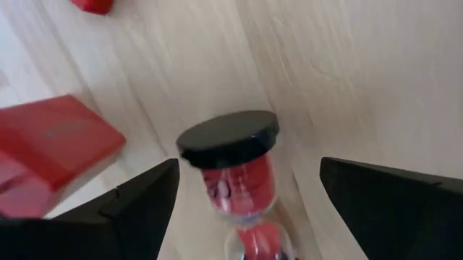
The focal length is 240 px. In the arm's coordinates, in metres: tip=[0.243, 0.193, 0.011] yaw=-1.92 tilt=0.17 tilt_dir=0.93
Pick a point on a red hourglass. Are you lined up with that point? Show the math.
Red hourglass: at (233, 173)
Going straight down, the gripper lands at: (253, 170)
Gap right in the picture ≈ -0.009 m
Gap up in the picture ≈ 0.003 m
Picture right, in the arm's axes = (cos(yaw), sin(yaw)) = (cos(-1.92), sin(-1.92)) = (-0.342, -0.940)
Picture up, in the arm's axes = (-sin(yaw), cos(yaw)) = (0.940, -0.342)
Move = gap right × picture right + gap up × picture up = -0.009 × (-0.342, -0.940) + 0.003 × (0.940, -0.342) = (0.006, 0.007) m
New position = tip + move = (0.243, 0.193) + (0.006, 0.007) = (0.249, 0.200) m
Distance to move = √(0.006² + 0.007²) = 0.009 m
Lined up (within 0.02 m)? 0.009 < 0.02, so yes
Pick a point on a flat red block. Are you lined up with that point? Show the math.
Flat red block: at (50, 147)
Going straight down, the gripper lands at: (253, 170)
Gap right in the picture ≈ -0.089 m
Gap up in the picture ≈ 0.012 m
Picture right, in the arm's axes = (cos(yaw), sin(yaw)) = (cos(-1.92), sin(-1.92)) = (-0.342, -0.940)
Picture up, in the arm's axes = (-sin(yaw), cos(yaw)) = (0.940, -0.342)
Move = gap right × picture right + gap up × picture up = -0.089 × (-0.342, -0.940) + 0.012 × (0.940, -0.342) = (0.042, 0.080) m
New position = tip + move = (0.243, 0.193) + (0.042, 0.080) = (0.285, 0.273) m
Distance to move = √(0.042² + 0.080²) = 0.090 m
Lined up (within 0.02 m)? 0.090 ≥ 0.02, so no
